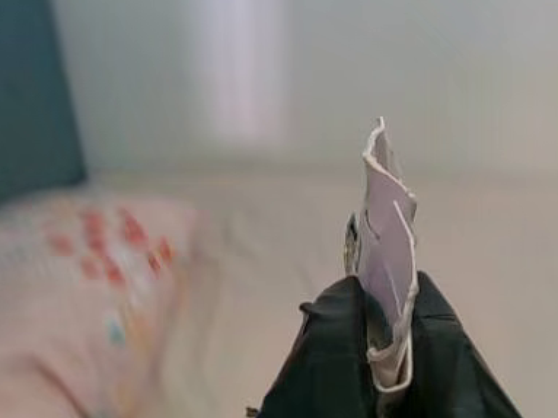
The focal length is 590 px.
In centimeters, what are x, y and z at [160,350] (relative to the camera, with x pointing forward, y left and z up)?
(74.4, 14.7, -17.7)

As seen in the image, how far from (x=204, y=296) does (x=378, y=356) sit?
83.0 centimetres

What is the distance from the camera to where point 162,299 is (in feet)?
2.50

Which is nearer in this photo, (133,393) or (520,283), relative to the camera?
(133,393)

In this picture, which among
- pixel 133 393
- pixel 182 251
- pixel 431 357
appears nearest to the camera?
pixel 431 357

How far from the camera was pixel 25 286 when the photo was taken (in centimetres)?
65.4

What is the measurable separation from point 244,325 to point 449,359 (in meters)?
0.77

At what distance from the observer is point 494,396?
6.8 centimetres

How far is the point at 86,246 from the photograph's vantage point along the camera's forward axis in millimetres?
755

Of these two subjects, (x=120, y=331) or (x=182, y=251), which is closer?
(x=120, y=331)

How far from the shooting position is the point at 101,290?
681 mm

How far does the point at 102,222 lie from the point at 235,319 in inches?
8.90

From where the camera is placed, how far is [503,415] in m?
0.07

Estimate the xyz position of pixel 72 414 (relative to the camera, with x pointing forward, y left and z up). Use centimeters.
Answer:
(53.1, 18.4, -18.3)

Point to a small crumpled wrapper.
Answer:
(385, 235)

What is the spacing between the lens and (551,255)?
0.94 metres

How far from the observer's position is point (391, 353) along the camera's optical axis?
7.6cm
